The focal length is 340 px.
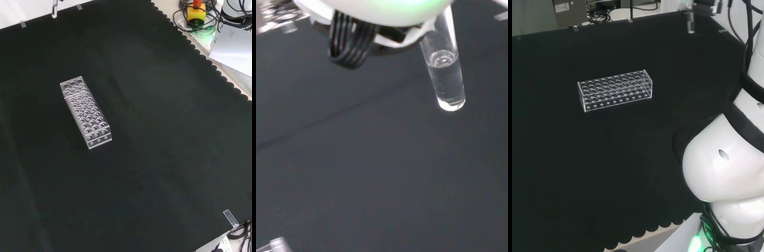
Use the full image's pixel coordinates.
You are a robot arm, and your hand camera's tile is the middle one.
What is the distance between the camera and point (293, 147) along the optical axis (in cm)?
51.4

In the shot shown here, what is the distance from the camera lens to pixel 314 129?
536 mm

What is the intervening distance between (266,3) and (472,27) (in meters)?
1.91

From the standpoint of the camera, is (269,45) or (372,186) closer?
(372,186)

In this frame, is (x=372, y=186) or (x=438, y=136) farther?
(x=438, y=136)

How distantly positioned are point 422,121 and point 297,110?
20.7cm

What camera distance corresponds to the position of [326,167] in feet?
1.58

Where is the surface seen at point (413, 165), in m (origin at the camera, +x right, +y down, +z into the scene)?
(0.043, 0.054, 0.472)

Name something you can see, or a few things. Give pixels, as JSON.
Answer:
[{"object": "tube", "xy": [444, 75]}]

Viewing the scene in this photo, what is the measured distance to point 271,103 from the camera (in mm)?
588

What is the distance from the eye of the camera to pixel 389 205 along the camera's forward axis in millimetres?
432

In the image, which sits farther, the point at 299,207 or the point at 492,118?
the point at 492,118

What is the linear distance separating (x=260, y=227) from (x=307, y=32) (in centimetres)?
44.9

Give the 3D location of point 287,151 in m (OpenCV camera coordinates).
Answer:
(-0.141, 0.038, 0.510)

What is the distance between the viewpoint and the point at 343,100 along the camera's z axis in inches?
22.69

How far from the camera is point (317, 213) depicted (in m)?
0.43

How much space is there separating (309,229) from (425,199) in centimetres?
14.8

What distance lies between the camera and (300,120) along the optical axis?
0.55 metres
